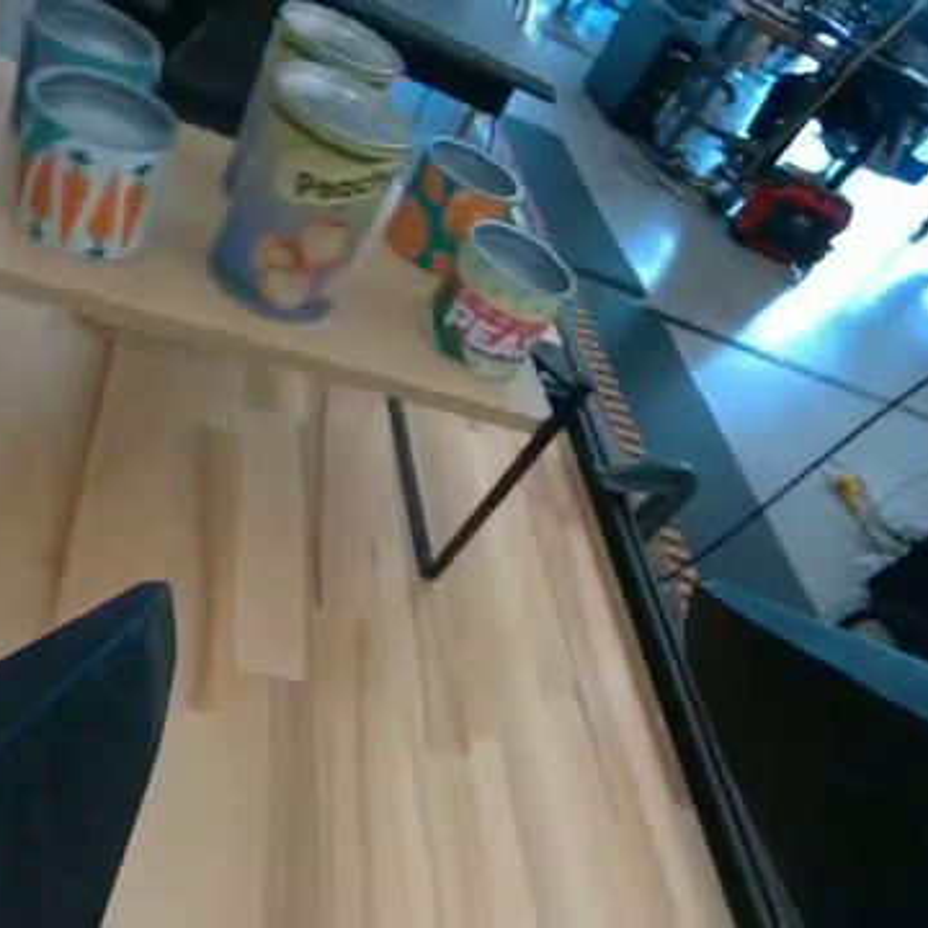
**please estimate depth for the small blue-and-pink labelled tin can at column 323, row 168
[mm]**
357 mm

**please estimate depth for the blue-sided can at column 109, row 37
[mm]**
416 mm

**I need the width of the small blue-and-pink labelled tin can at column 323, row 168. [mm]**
67 mm

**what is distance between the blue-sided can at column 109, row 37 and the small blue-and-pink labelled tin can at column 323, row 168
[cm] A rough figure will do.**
15 cm

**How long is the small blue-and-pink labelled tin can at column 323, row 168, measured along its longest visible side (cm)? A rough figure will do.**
11 cm

